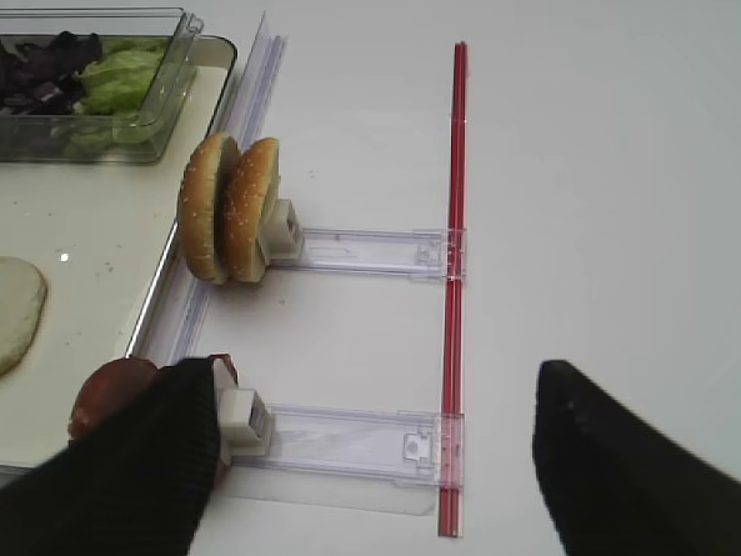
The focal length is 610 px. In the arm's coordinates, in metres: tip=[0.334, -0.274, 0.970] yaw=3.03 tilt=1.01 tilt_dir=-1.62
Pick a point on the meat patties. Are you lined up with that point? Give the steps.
Meat patties: at (111, 394)
Spot straight below the gripper: below the picture
Gap right in the picture ≈ -0.140 m
Gap up in the picture ≈ 0.069 m
Picture right, in the arm's axes = (cos(yaw), sin(yaw)) = (cos(3.03), sin(3.03)) = (-0.994, 0.111)
Picture up, in the arm's axes = (-sin(yaw), cos(yaw)) = (-0.111, -0.994)
Move = gap right * picture right + gap up * picture up = -0.140 * (-0.994, 0.111) + 0.069 * (-0.111, -0.994) = (0.132, -0.084) m
Target = tip + move = (0.334, -0.274) + (0.132, -0.084) = (0.466, -0.358) m
Distance to move = sqrt(0.132^2 + (-0.084)^2) = 0.156 m
Lined up (within 0.02 m)? 0.156 >= 0.02, so no
